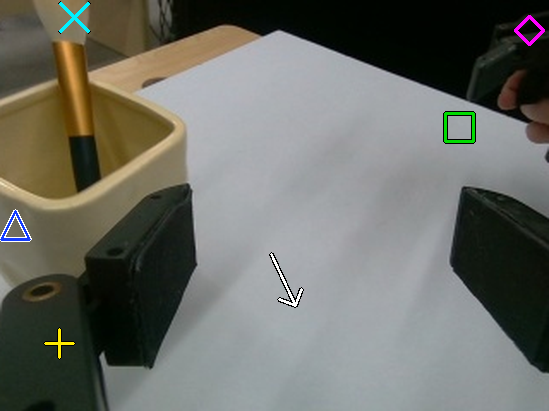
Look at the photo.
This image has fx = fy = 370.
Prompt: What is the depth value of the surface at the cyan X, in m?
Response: 0.185 meters.

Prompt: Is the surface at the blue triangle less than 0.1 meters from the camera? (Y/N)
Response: N.

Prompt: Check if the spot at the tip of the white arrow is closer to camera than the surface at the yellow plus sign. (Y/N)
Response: N.

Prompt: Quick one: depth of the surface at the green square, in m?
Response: 0.457 meters.

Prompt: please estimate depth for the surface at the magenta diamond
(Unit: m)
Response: 0.239 meters.

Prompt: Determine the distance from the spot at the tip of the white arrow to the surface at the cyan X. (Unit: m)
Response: 0.207 meters.

